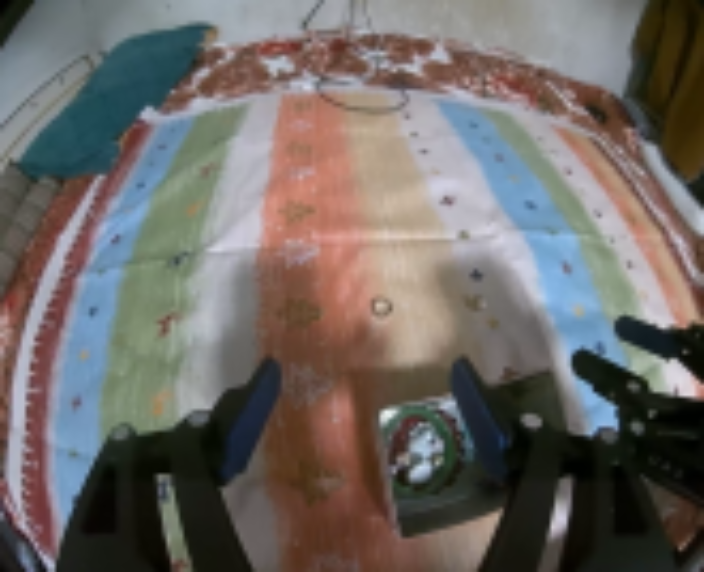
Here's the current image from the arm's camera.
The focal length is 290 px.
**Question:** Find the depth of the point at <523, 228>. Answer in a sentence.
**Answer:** The point at <523, 228> is at a depth of 33.4 cm.

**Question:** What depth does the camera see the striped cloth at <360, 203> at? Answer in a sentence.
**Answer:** In camera coordinates, the striped cloth at <360, 203> has a depth of 34.1 cm.

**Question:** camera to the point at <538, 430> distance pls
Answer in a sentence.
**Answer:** Judging by eye, the point at <538, 430> is 6.5 cm from the camera.

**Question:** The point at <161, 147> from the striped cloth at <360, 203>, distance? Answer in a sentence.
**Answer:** distance from the point at <161, 147> to the striped cloth at <360, 203> is roughly 40.7 cm

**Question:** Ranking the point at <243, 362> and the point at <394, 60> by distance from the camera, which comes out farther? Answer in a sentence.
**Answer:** Seen from the camera, of the point at <243, 362> and the point at <394, 60> the further one is the point at <394, 60>.

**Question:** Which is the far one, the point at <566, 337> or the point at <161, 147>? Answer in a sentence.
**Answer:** Comparing how far the point at <566, 337> and the point at <161, 147> are from the camera, the farther is the point at <161, 147>.

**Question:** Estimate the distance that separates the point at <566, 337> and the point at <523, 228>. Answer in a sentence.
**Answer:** The segment joining the point at <566, 337> and the point at <523, 228> has a length of 15.5 cm.

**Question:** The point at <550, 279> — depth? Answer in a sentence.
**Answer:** From the lens, the point at <550, 279> is about 29.5 cm away.

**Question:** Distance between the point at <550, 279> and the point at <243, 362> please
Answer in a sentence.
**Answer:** The estimated distance from the point at <243, 362> to the point at <550, 279> is 34.7 cm.

